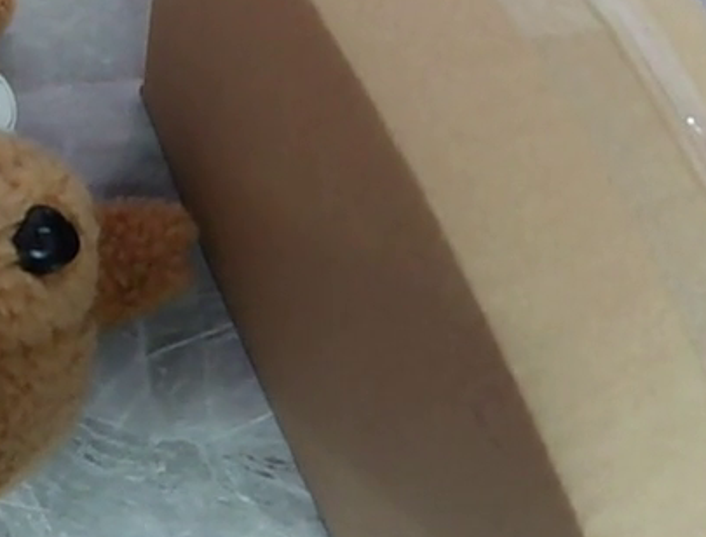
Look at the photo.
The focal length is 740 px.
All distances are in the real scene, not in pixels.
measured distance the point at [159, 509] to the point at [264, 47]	6.4 inches
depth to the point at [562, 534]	5.1 inches
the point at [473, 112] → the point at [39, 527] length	7.8 inches
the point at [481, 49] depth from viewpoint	6.0 inches
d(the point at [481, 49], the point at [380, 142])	1.3 inches
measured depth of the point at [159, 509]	9.7 inches
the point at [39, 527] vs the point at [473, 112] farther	The point at [39, 527]
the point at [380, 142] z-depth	5.7 inches
